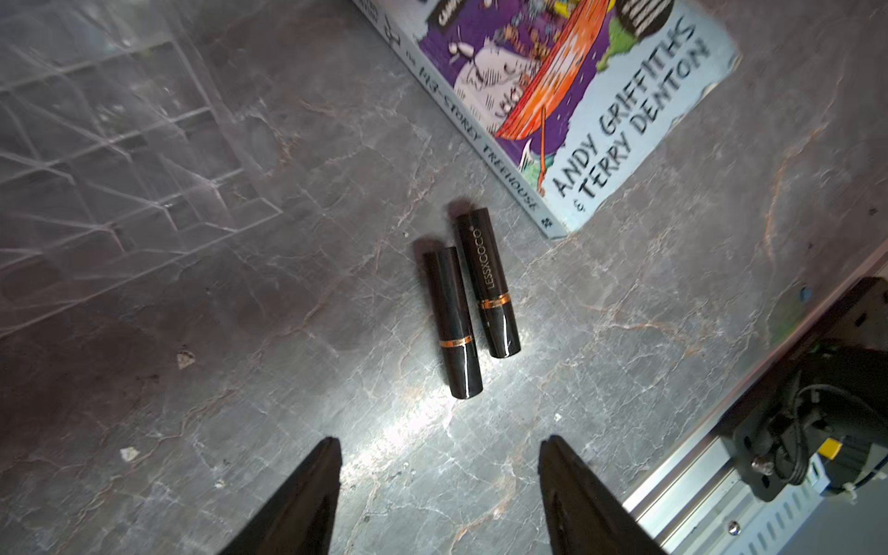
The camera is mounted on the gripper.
What side-to-side motion aligns the claw with the lipstick at (473, 224)?

The left-right offset of the lipstick at (473, 224) with respect to the end effector is 1.8 cm to the right.

Could you estimate how far the lipstick at (473, 224) is from the camera?

The depth of the lipstick at (473, 224) is 17.1 cm.

In the wrist-mounted camera's picture, how far above or below the tool's aim does the lipstick at (473, 224) appear?

Relative to where the jaws point in the wrist view, the lipstick at (473, 224) is 3.4 cm up.

